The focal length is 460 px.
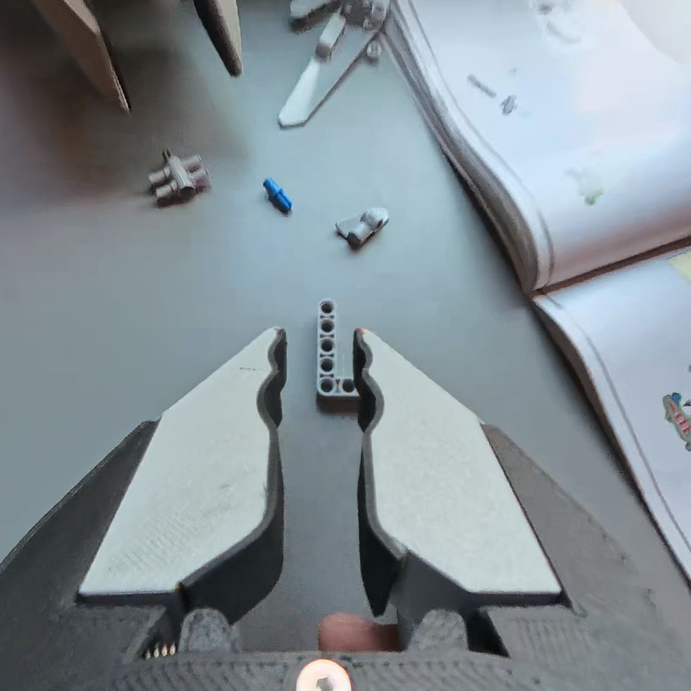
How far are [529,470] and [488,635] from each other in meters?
0.03

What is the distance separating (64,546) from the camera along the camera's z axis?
65 millimetres

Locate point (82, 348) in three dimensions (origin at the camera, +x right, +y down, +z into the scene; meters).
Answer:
(-0.103, 0.002, 0.173)

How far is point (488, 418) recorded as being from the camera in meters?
0.18

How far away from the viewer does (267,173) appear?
0.21m

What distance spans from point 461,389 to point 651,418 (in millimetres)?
71

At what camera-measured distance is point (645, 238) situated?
0.20 metres

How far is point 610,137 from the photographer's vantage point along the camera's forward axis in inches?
8.37

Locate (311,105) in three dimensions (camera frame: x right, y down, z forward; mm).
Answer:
(-17, -113, 228)

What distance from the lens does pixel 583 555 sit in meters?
0.07

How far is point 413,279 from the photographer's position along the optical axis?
0.20m

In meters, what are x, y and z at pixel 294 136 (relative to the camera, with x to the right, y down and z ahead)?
(-0.025, -0.097, 0.222)

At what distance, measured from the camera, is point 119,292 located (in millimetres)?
184

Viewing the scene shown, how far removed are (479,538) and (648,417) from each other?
0.469ft

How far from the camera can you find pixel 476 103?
228 millimetres
